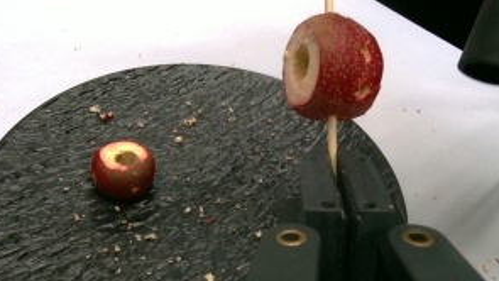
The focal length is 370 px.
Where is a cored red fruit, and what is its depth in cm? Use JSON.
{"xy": [124, 161], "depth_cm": 18.3}
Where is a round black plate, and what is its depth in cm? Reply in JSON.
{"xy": [76, 253], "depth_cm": 15.3}
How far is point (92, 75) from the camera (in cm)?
26.4
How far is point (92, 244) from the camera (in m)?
0.16
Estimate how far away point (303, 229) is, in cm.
7.4
